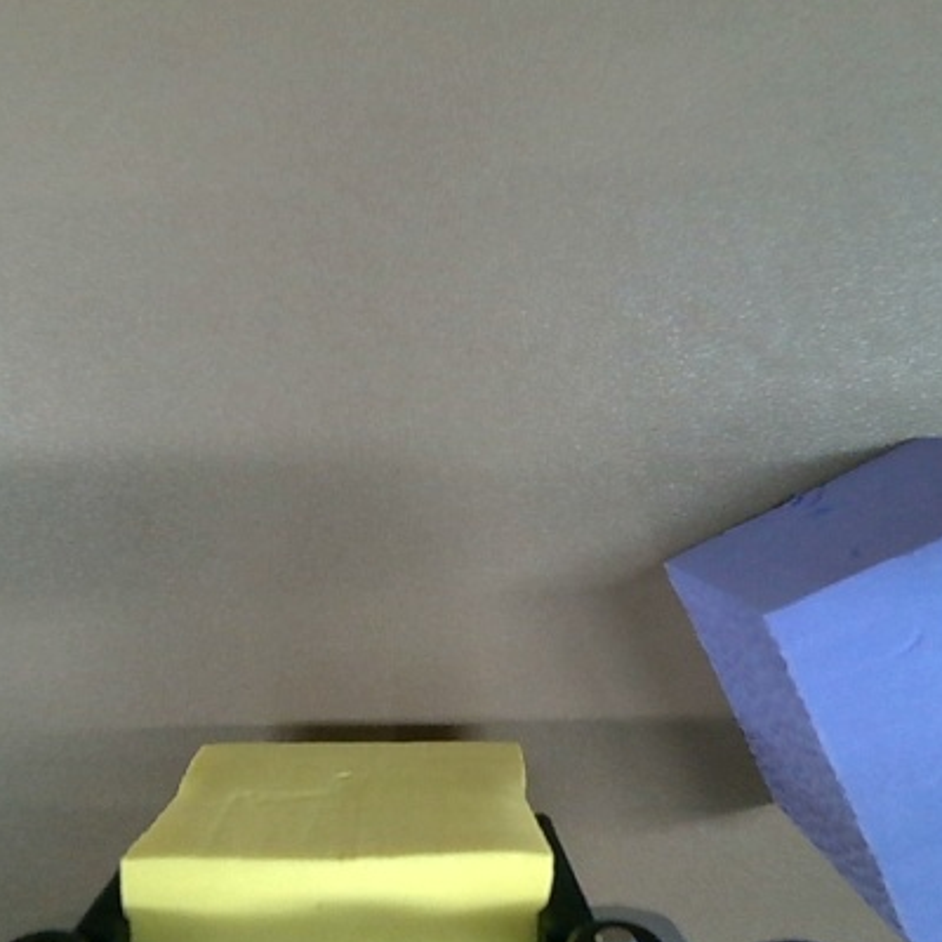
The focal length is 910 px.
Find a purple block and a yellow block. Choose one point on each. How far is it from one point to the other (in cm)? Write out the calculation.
Purple block: at (931, 632), depth ~ 13.4 cm
Yellow block: at (335, 903), depth ~ 12.5 cm
Offset across the image ~ 9.4 cm
Depth offset = 13.4 - 12.5 = 0.9 cm
Total distance = sqrt(offset across the image**2 + depth offset**2) = sqrt(9.4**2 + 0.9**2) = 9.4 cm
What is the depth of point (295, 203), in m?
0.19
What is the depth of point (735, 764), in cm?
19.7
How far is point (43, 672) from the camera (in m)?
0.20
